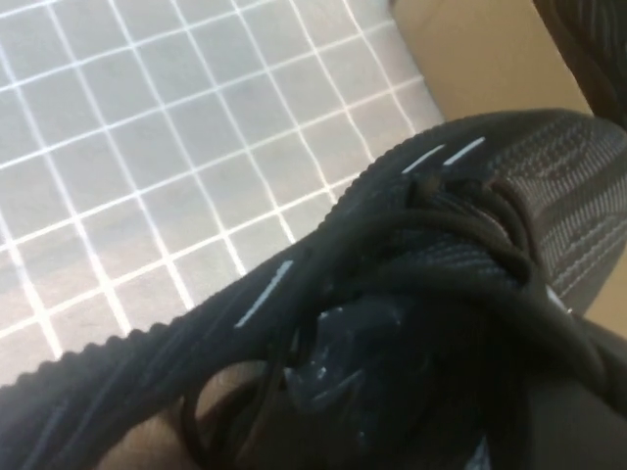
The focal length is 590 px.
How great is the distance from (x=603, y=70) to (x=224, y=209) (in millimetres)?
275

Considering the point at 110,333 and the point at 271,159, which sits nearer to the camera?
the point at 110,333

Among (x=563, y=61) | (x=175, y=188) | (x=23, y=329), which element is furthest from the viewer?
(x=175, y=188)

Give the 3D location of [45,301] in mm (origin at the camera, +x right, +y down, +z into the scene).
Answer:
(-153, 35, 351)

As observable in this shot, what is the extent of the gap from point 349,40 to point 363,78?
31mm

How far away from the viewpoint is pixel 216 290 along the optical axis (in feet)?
1.223

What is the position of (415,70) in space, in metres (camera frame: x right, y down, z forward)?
(0.082, -0.127, 0.440)

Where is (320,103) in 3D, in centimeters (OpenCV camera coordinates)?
(1.1, -9.8, 41.8)

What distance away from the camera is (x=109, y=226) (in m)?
0.368

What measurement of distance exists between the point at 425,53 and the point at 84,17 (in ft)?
0.770

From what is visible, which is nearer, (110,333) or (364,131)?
(110,333)

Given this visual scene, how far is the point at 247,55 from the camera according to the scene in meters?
0.415

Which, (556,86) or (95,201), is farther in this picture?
(95,201)

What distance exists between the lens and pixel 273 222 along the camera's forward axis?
1.281 ft

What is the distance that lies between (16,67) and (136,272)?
0.154 metres

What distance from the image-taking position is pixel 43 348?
13.56 inches

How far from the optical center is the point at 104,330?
353mm

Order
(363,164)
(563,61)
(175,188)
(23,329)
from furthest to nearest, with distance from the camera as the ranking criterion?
(363,164) > (175,188) > (23,329) > (563,61)

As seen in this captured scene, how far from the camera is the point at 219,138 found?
39.6cm

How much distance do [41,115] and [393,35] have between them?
0.253 meters

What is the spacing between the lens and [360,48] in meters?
0.435

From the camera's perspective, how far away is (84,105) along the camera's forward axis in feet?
1.256

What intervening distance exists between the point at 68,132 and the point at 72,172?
2.7 cm
